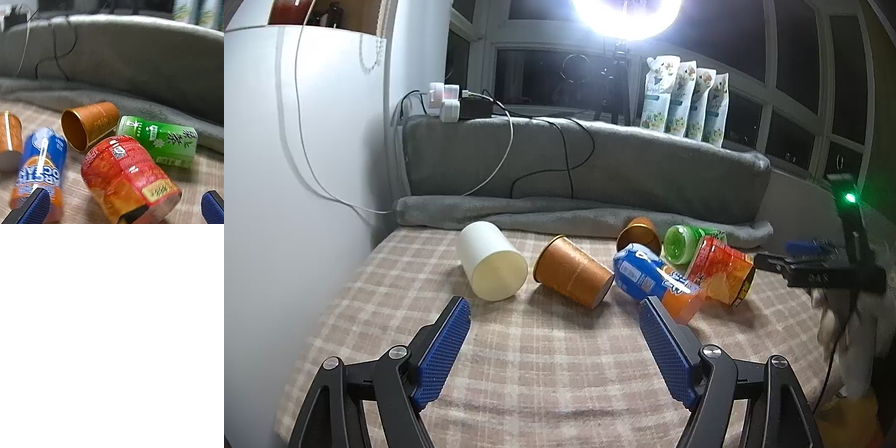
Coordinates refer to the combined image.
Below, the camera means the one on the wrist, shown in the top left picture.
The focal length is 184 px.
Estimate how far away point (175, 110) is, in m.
0.323
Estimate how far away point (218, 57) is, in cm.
26.3
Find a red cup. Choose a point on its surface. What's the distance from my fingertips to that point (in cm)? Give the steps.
Where the fingertips would meet: pixel (125, 189), depth: about 12.9 cm
Red cup: pixel (129, 180), depth: about 16.8 cm
Forward = object depth - fingertip depth = 16.8 - 12.9 = 3.9 cm
Right of the fingertips: about 0.4 cm
Down from the fingertips: about 0.2 cm
Total distance = sqrt(forward^2 + right^2 + down^2) = sqrt(3.9^2 + 0.4^2 + 0.2^2) = 3.9 cm
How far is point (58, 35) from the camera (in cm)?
33.2
